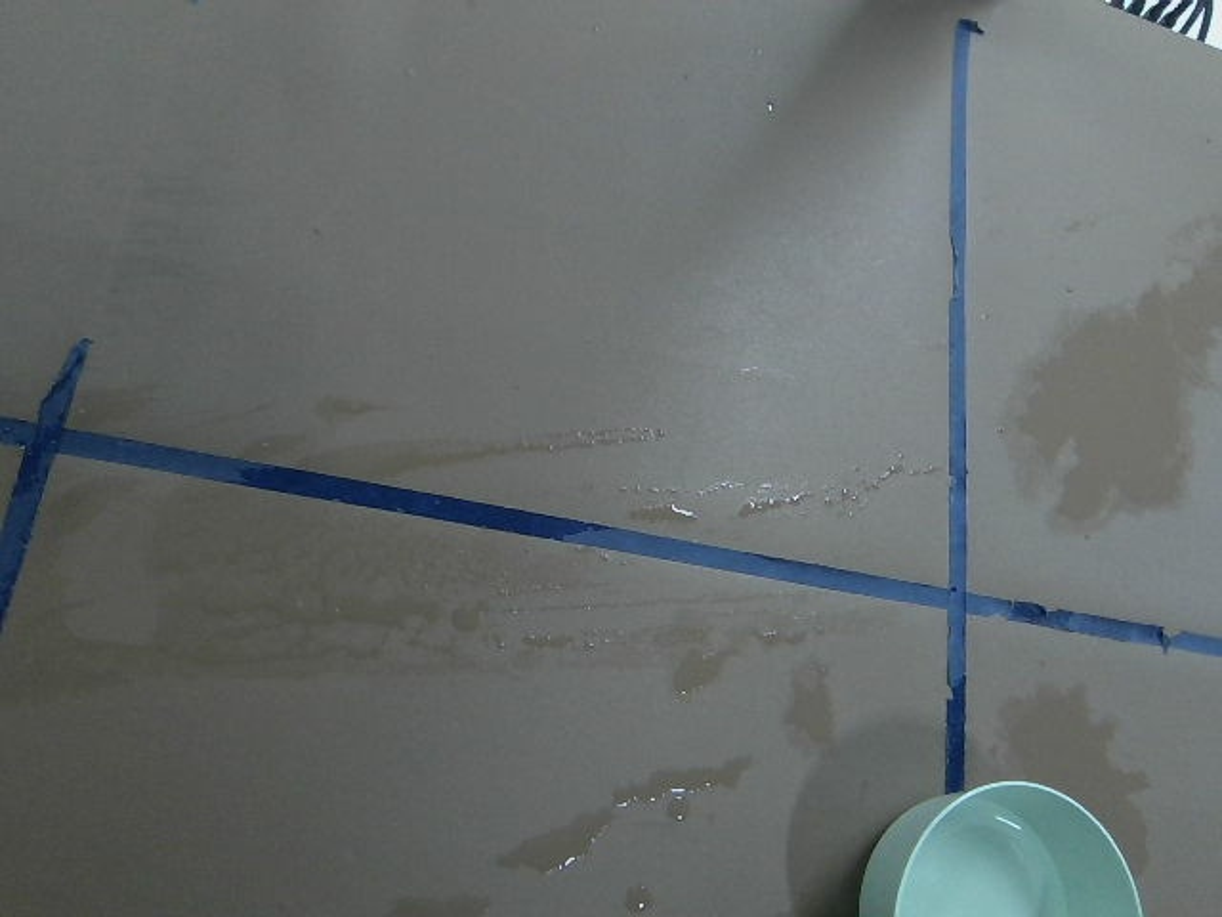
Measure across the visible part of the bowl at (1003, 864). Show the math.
Actual size ≈ 10.3 cm
Edges: (873, 849), (1119, 849)
Apparent size = 1119 - 873 = 246 px
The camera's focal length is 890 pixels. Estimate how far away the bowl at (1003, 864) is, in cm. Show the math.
Depth = focal length * actual size / apparent size = 890 * 10.3 / 246 = 37.3 cm
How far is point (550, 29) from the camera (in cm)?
43.5
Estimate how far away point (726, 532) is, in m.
0.40
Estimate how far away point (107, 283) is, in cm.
34.8
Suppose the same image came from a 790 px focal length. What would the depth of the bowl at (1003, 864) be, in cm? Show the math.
Depth = focal length * actual size / apparent size = 790 * 10.3 / 246 = 33.1 cm
